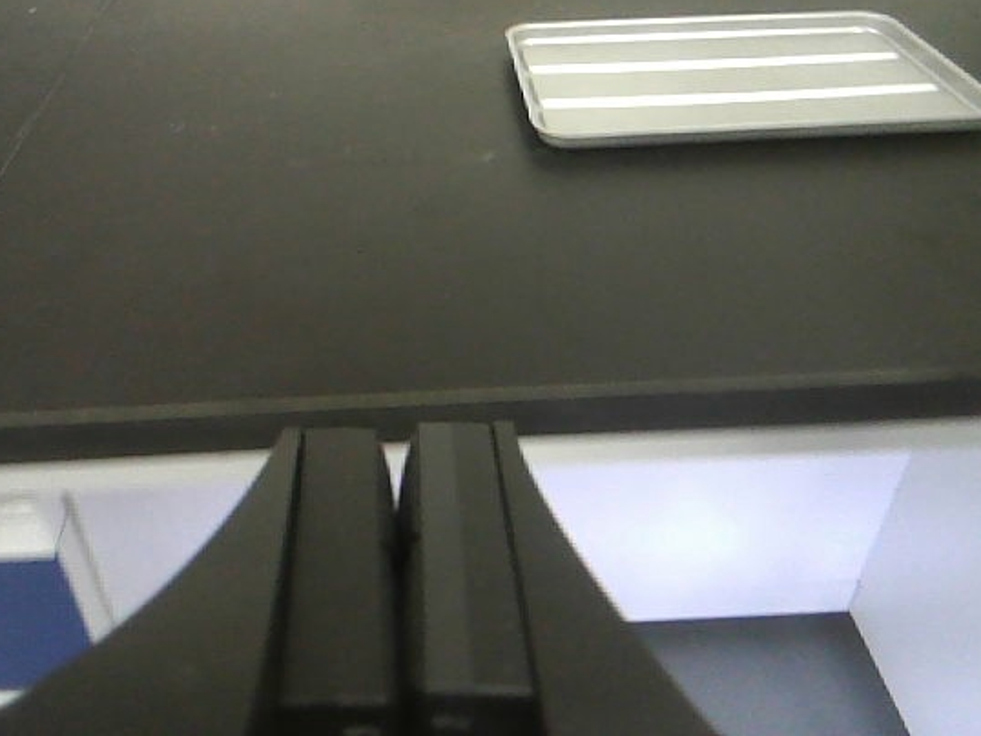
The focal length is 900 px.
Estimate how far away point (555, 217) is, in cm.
40.9
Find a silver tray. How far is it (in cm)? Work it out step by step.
Location: (770, 75)
Edges: (522, 86), (959, 69)
Size in pixels = √((959 − 522)² + (86 − 69)²) = 437 px
Actual size ≈ 23.8 cm
Distance = focal length × actual size ÷ size in pixels = 900 × 23.8 ÷ 437 = 49.0 cm
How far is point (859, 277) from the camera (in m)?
0.366
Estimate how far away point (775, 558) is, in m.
1.068
